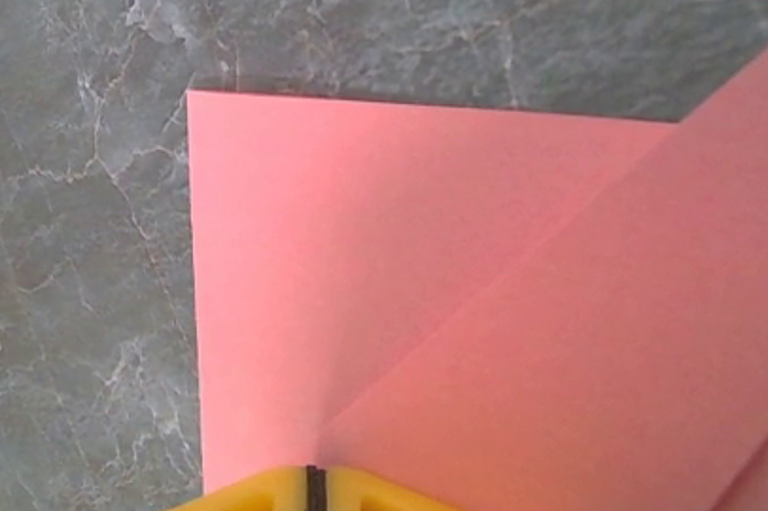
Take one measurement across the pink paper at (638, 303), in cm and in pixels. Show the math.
Actual size: about 2.4 cm
Opposite edges: (567, 222), (761, 442)
Size in the image = sqrt((761 - 567)^2 + (442 - 222)^2) = 293 px
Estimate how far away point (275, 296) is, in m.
0.094
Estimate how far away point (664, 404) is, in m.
0.066
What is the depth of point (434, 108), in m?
0.074
